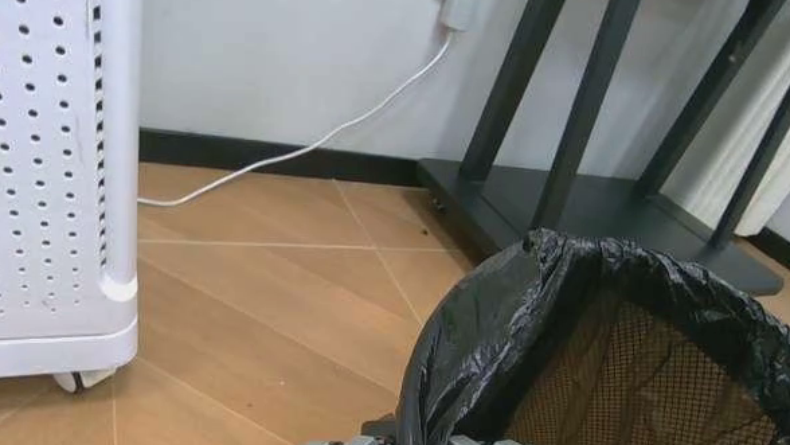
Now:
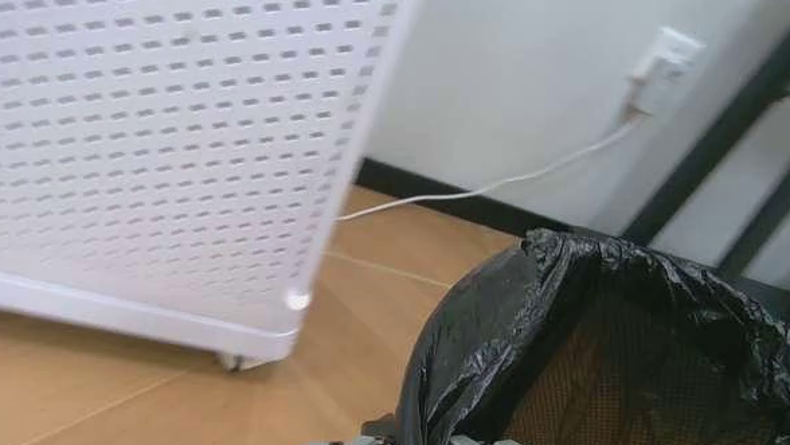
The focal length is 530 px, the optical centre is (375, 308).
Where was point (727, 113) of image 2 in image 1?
[529, 14]
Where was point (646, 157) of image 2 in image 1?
[470, 76]
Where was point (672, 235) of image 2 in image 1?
[513, 149]
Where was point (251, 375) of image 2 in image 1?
[102, 391]
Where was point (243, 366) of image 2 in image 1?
[87, 382]
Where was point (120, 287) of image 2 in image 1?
out of view
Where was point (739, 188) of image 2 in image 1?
[560, 90]
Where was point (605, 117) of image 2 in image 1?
[420, 42]
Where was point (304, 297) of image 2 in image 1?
[131, 286]
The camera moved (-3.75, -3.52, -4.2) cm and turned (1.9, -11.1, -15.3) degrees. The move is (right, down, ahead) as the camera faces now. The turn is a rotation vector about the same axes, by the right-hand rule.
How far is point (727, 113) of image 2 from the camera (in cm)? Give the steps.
In image 1: (529, 14)
Lens distortion: small
With the camera's turn undone = (529, 14) rotated by (-1.9, 11.1, 15.3) degrees = (722, 79)
Parallax in y = 79 − 113 = -34 px
Pixels from centre = 79 − 308 = -229 px
Depth = (focal length × move down − pixels from centre × move ahead) ÷ parallax = (530 × (-3.52) − (-229) × (-4.2)) ÷ (-34) = (-1865.6 − 961.8) ÷ (-34) = -2827.4 ÷ (-34) = 83.2 cm
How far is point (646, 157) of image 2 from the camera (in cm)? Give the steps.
In image 1: (470, 76)
Lens distortion: small
With the camera's turn undone = (470, 76) rotated by (-1.9, 11.1, 15.3) degrees = (638, 131)
Parallax in y = 131 − 157 = -26 px
Pixels from centre = 131 − 308 = -177 px
Depth = (focal length × move down − pixels from centre × move ahead) ÷ parallax = (530 × (-3.52) − (-177) × (-4.2)) ÷ (-26) = (-1865.6 − 743.4) ÷ (-26) = -2609 ÷ (-26) = 100.3 cm
